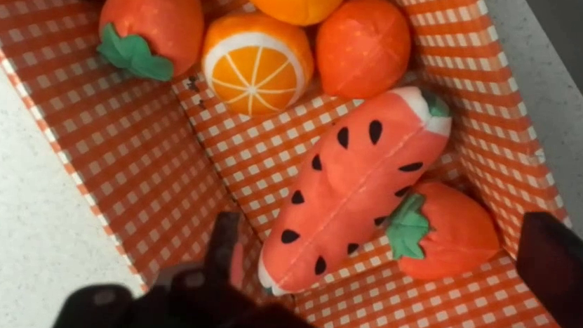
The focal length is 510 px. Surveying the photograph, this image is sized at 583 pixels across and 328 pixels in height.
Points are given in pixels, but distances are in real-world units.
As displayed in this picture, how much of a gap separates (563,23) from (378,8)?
11.7cm

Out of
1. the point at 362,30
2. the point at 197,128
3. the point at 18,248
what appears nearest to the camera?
the point at 362,30

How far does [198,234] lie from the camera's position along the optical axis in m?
0.276

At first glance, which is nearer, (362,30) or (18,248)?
(362,30)

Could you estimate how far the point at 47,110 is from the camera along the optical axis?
0.214 m

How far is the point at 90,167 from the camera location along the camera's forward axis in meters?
0.225

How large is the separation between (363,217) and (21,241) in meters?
0.235

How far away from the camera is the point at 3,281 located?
1.167 ft

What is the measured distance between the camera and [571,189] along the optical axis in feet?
1.031

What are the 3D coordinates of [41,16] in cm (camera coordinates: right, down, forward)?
(-11.1, -6.6, 22.6)

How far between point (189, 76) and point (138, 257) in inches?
4.48

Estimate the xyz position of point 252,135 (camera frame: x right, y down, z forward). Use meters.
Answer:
(-0.023, -0.017, 0.307)

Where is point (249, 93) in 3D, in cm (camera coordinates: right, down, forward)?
(-2.1, -3.5, 25.4)

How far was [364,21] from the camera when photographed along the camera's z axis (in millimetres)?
236

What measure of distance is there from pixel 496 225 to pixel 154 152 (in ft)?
0.623

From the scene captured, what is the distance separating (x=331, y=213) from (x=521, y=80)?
0.443 feet

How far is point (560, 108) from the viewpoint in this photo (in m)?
0.300

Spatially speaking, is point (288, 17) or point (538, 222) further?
point (288, 17)

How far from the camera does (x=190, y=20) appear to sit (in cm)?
24.4

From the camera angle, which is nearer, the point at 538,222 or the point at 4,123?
the point at 538,222

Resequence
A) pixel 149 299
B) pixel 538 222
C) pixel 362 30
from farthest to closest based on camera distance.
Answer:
pixel 362 30
pixel 538 222
pixel 149 299

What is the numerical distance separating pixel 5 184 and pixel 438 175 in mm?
276

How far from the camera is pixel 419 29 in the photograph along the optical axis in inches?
9.71
